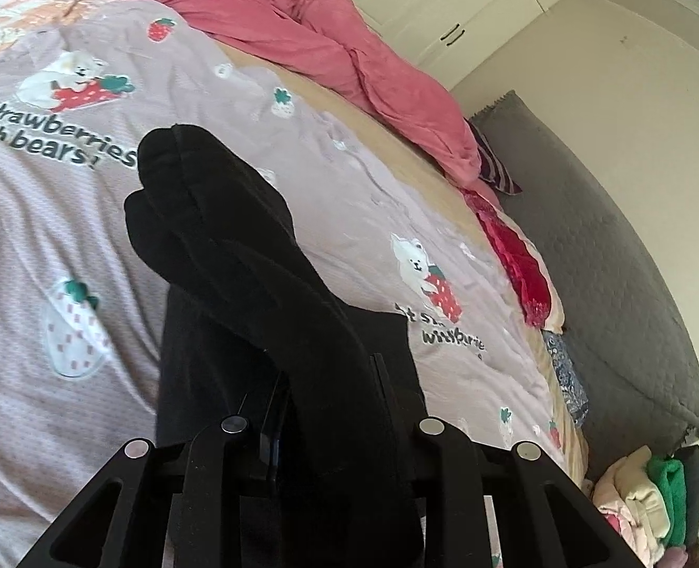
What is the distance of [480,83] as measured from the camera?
226.2 cm

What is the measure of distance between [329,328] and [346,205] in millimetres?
393

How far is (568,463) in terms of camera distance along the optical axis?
24.75 inches

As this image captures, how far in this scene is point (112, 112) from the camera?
23.7 centimetres

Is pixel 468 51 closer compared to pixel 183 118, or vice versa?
pixel 183 118

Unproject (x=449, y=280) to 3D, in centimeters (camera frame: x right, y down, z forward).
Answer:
(18.4, -0.7, 57.9)

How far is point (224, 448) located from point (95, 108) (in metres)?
0.36

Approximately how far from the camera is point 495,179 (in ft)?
4.77

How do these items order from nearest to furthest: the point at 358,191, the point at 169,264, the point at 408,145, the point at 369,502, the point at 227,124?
1. the point at 369,502
2. the point at 169,264
3. the point at 227,124
4. the point at 358,191
5. the point at 408,145

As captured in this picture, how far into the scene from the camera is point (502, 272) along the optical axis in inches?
38.75

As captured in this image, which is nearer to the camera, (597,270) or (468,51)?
(597,270)

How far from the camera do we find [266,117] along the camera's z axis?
0.45 meters

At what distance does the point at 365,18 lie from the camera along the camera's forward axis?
1843 mm

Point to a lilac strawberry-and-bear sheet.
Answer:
[17, 247]

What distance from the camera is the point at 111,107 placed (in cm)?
23.8

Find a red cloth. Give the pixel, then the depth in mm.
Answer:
[516, 263], 1053 mm

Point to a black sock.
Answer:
(237,247)

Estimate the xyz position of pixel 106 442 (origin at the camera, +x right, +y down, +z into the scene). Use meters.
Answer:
(-0.144, 0.095, 0.135)

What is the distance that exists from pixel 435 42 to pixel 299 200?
102.83 inches

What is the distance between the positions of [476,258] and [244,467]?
834mm
